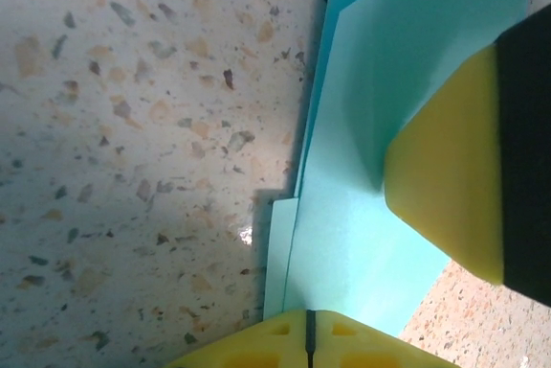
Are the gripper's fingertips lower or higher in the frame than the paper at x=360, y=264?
lower
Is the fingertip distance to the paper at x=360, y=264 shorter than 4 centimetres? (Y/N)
Y
